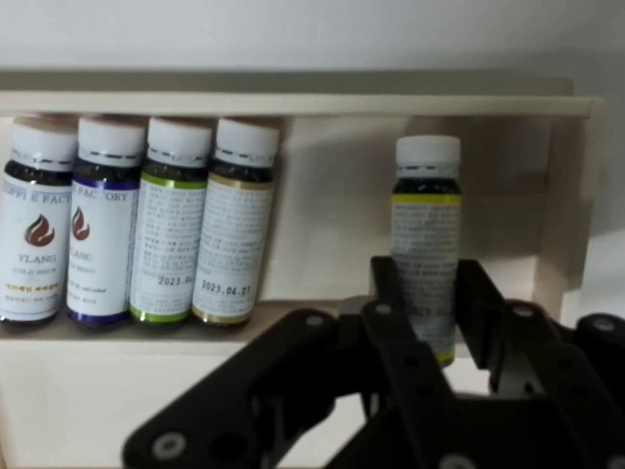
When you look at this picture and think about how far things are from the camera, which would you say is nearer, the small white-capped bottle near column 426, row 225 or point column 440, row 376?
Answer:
point column 440, row 376
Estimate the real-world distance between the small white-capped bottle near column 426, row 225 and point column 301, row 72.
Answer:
approximately 0.075 meters
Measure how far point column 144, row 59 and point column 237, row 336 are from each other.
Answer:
approximately 0.110 meters
